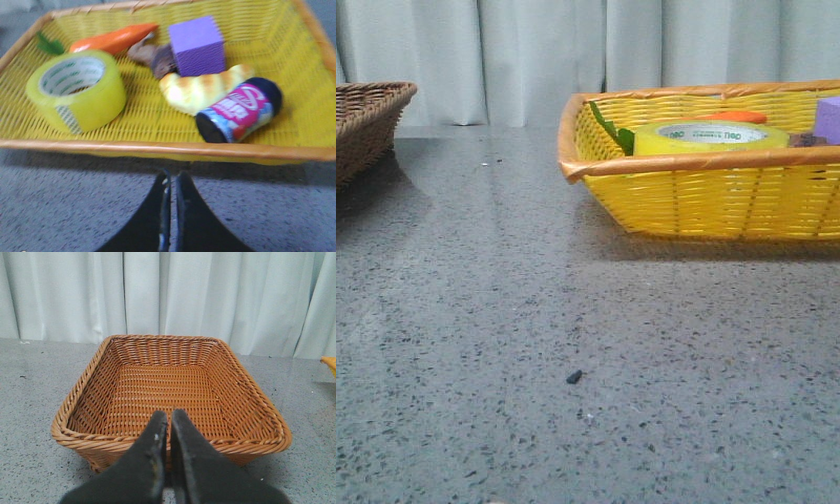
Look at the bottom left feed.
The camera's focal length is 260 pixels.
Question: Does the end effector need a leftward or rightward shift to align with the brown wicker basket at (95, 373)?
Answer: left

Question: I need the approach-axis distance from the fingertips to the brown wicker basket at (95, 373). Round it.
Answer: 26 centimeters

